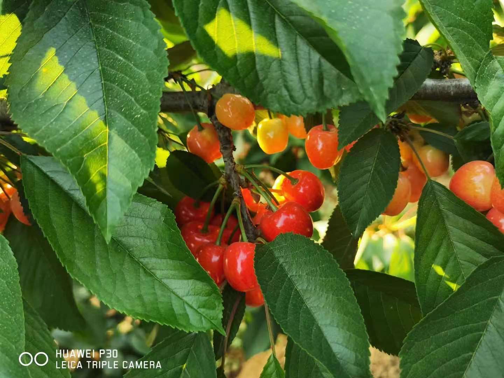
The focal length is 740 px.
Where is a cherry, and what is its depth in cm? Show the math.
Position in the image: (474, 184)
Edge pixels: (471, 161), (477, 210)
Span in pixels = sqrt((477 - 471)^2 + (210 - 161)^2) = 49 px
True span: about 2.3 cm
Distance = focal length * true span / span in pixels = 740 * 2.3 / 49 = 34.7 cm
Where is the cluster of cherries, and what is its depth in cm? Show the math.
Position in the image: (264, 216)
Edge pixels: (196, 258), (321, 184)
Span in pixels = sqrt((321 - 196)^2 + (258 - 184)^2) = 145 px
True span: about 7.0 cm
Distance = focal length * true span / span in pixels = 740 * 7.0 / 145 = 35.7 cm
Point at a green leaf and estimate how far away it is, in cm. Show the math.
Position in the image: (128, 256)
Edge pixels: (21, 165), (222, 330)
Span in pixels = sqrt((222 - 21)^2 + (330 - 165)^2) = 260 px
True span: about 9.9 cm
Distance = focal length * true span / span in pixels = 740 * 9.9 / 260 = 28.2 cm
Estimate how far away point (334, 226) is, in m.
0.40
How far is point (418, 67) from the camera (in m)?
0.32
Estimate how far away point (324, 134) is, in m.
0.37
